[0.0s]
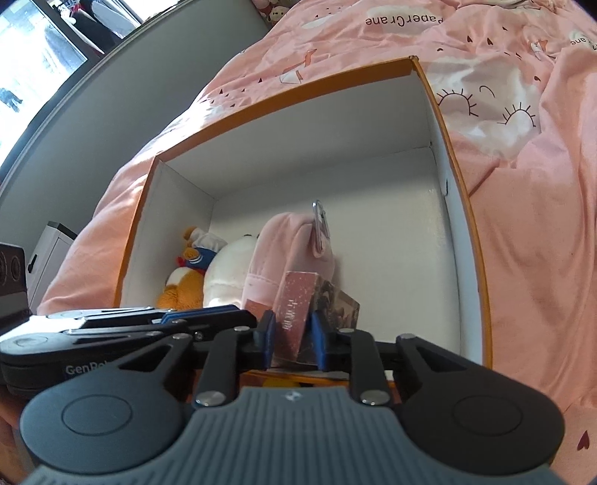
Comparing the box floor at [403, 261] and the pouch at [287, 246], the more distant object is the box floor.
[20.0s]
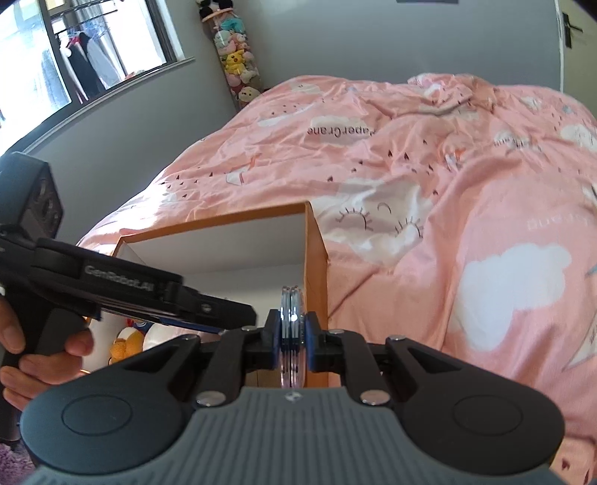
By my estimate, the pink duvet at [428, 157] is 50.6cm from the camera.
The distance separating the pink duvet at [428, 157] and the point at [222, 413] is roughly 58.7cm.
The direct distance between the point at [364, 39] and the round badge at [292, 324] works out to 212.2cm.
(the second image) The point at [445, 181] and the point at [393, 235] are 15.1cm apart.
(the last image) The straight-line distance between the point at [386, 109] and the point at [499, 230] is 53.0cm.
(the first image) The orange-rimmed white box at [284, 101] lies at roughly 22.6cm from the camera.
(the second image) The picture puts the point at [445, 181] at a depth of 43.5cm.
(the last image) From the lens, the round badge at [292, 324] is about 12.3cm away.
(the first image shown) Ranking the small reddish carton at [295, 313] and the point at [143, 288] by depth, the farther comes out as the point at [143, 288].
